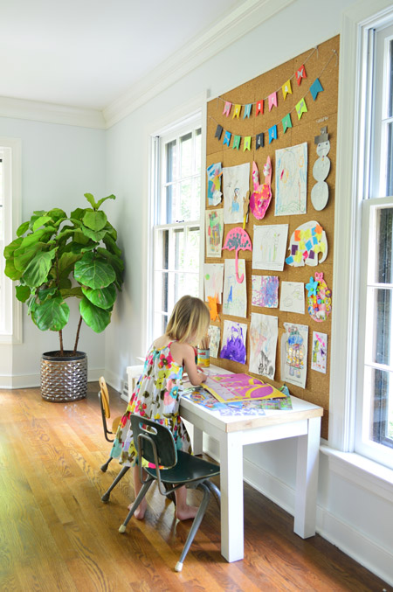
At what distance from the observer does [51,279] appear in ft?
15.0

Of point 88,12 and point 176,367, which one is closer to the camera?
point 176,367

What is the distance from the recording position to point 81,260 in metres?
4.44

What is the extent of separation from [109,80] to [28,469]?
10.1 ft

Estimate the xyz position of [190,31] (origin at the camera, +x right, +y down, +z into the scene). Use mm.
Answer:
(-36, -1696, 3232)

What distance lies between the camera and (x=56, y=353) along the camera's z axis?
4.90m

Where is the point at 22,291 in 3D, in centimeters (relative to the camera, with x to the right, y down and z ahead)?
(-160, -4, 462)

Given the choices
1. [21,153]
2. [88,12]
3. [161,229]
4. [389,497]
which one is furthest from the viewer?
[21,153]

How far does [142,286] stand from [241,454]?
2428 mm

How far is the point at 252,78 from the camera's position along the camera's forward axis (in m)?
2.85

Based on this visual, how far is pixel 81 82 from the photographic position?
431 cm

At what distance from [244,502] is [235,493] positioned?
626mm

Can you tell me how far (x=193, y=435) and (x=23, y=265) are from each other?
2218mm

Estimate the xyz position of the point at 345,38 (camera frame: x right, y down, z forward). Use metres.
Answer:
(0.64, -1.11, 2.18)

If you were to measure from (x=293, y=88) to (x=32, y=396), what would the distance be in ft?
11.9

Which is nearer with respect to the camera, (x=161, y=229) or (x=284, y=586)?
(x=284, y=586)

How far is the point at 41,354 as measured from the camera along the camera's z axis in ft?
17.0

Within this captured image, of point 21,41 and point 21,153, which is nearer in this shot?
point 21,41

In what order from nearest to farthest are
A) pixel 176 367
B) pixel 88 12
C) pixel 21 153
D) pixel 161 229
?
pixel 176 367
pixel 88 12
pixel 161 229
pixel 21 153

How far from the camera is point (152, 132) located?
4.10m

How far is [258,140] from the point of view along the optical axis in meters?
2.80

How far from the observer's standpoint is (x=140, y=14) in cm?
302

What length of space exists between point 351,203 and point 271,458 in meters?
1.43
